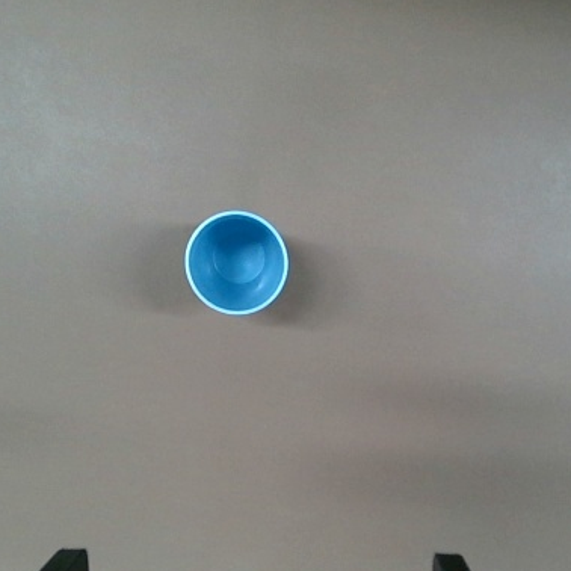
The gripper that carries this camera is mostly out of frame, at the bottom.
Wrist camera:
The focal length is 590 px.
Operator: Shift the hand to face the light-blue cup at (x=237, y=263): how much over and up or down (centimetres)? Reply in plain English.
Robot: Approximately 5 centimetres left and 10 centimetres up.
